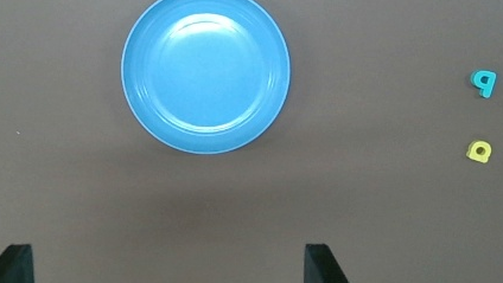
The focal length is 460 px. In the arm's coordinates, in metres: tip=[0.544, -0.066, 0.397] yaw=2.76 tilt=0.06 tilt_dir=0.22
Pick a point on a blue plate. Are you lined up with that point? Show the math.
Blue plate: pixel (207, 70)
Where the gripper would land: (206, 92)
Offset right in the image ≈ 0.001 m
Offset up in the image ≈ 0.027 m
Image right, in the arm's axes = (cos(yaw), sin(yaw)) = (cos(2.76), sin(2.76)) = (-0.928, 0.372)
Image up, in the arm's axes = (-sin(yaw), cos(yaw)) = (-0.372, -0.928)
Move = offset right × image right + offset up × image up = 0.001 × (-0.928, 0.372) + 0.027 × (-0.372, -0.928) = (-0.011, -0.025) m
Goal = tip + move = (0.544, -0.066) + (-0.011, -0.025) = (0.533, -0.091) m
Distance to move = √((-0.011)² + (-0.025)²) = 0.027 m
Lined up (within 0.02 m)? 0.027 ≥ 0.02, so no
